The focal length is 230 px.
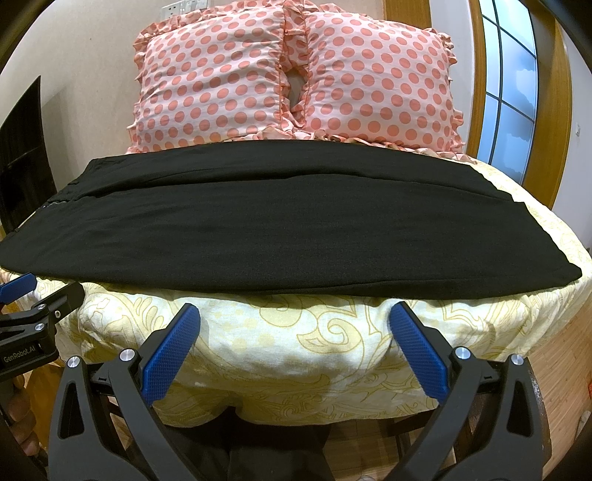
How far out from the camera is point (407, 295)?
112mm

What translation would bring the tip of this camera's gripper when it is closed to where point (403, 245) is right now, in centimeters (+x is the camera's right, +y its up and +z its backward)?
(7.3, 3.4, -1.5)

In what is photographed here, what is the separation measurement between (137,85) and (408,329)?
2.853ft

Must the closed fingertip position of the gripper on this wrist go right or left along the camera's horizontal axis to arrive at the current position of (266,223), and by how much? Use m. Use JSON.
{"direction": "left", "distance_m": 0.024}

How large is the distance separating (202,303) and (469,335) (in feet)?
0.512

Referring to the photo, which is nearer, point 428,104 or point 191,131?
point 428,104

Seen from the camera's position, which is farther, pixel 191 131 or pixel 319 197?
pixel 191 131

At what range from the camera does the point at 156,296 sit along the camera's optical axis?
117 millimetres

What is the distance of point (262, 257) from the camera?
13.8 centimetres

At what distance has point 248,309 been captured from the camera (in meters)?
0.113

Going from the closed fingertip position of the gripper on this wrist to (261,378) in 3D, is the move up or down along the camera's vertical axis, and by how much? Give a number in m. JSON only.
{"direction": "down", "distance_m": 0.033}

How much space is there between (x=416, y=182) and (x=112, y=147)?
3.032 feet

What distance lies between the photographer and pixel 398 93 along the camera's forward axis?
0.381 metres

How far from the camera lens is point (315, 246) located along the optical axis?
5.76 inches

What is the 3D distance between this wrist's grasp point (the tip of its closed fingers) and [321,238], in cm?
4.8

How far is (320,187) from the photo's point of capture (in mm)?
223

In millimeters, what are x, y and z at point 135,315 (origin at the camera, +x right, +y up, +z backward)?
(-95, -44, -106)

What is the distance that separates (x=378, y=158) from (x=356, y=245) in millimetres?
222

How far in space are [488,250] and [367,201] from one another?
12.1 cm

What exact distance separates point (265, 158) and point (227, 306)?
0.751ft

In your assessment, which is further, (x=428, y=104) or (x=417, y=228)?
(x=428, y=104)

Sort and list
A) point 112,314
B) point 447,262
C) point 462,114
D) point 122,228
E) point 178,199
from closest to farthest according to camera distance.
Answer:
point 112,314 < point 447,262 < point 122,228 < point 178,199 < point 462,114

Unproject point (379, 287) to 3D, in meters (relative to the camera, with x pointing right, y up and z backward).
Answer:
(0.044, -0.024, -0.112)

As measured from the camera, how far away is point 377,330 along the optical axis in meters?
0.101

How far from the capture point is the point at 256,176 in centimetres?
26.1

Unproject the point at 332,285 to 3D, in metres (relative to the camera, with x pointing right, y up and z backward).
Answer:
(0.019, -0.023, -0.115)

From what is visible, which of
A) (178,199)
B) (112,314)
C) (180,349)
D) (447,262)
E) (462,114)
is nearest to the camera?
(180,349)
